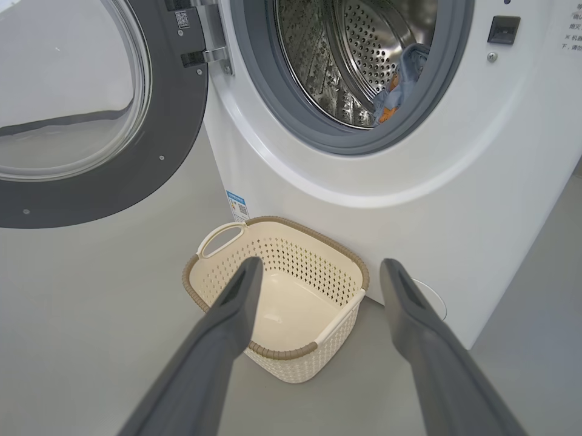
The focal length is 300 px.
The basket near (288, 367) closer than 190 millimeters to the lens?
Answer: No.
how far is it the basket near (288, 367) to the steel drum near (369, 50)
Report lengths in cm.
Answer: 59.5
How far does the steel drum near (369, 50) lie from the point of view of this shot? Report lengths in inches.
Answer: 23.3
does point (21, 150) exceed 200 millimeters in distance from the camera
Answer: Yes.
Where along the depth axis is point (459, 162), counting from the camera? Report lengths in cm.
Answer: 30.9
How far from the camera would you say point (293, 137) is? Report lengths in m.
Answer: 0.472
